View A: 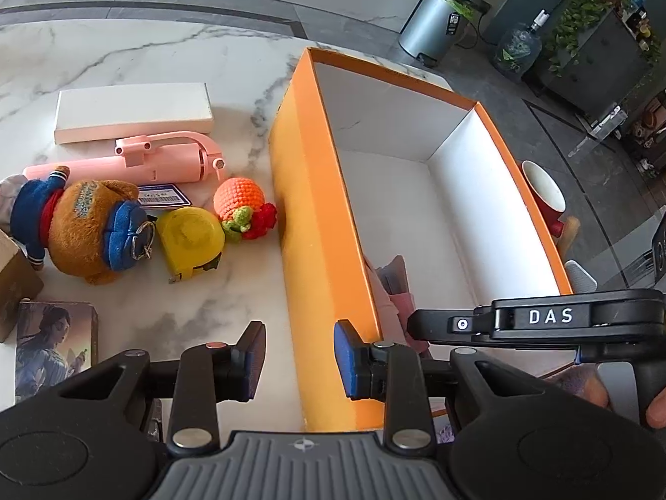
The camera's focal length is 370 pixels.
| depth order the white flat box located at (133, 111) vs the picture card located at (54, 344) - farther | the white flat box |
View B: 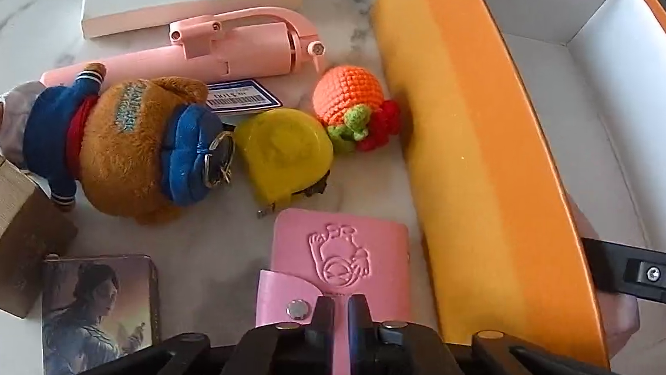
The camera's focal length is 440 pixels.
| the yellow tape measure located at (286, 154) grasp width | 50 mm |
